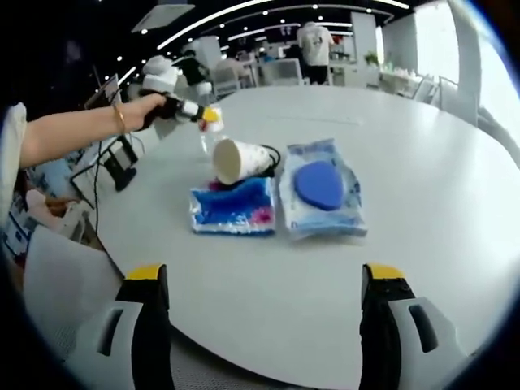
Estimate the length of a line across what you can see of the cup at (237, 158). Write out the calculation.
Real size ≈ 9.0 cm
Edges: (214, 167), (264, 148)
Apparent size = √((264 - 214)² + (167 - 148)²) = 53 px
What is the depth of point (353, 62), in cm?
262.0
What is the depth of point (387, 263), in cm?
15.8
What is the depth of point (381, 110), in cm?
49.3
